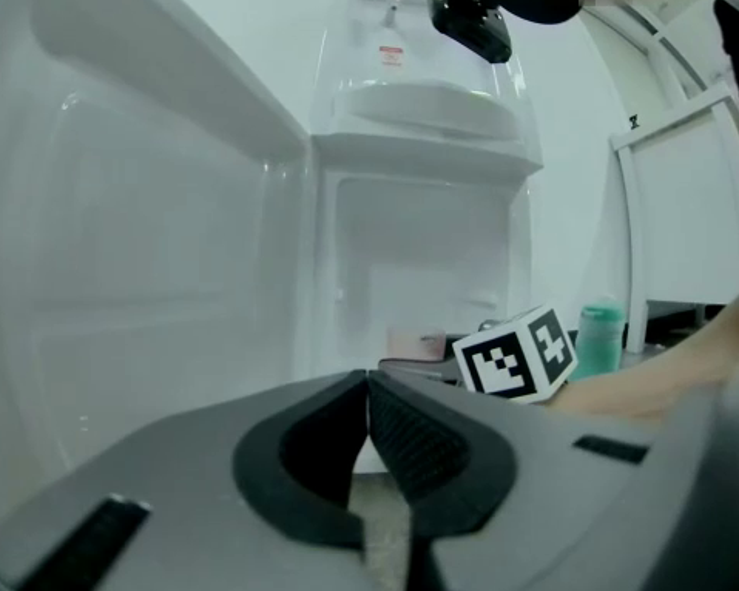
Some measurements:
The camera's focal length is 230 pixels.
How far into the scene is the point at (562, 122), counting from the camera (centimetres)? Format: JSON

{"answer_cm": 49.8}

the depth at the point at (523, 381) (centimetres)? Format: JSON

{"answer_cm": 16.9}

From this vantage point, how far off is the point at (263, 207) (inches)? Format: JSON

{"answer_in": 7.5}

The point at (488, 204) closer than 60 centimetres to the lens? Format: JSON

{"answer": true}

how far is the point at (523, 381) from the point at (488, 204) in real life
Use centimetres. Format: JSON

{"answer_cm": 21.5}

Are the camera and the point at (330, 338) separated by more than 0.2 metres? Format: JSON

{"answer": true}

